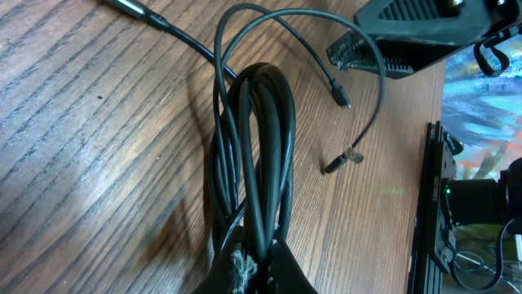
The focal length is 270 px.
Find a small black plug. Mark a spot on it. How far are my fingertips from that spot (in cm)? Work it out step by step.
Where the fingertips would meet: pixel (259, 241), depth ≈ 9.5 cm
Small black plug: pixel (339, 95), depth ≈ 28.2 cm
Forward = object depth − fingertip depth = 28.2 − 9.5 = 18.7 cm
Right of the fingertips ≈ 8.4 cm
Down from the fingertips ≈ -8.9 cm
Distance = √(forward² + right² + down²) = √(18.7² + 8.4² + (-8.9)²) = 22.3 cm
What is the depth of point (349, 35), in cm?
22.2
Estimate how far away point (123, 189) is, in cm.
13.8
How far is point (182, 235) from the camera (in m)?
0.15
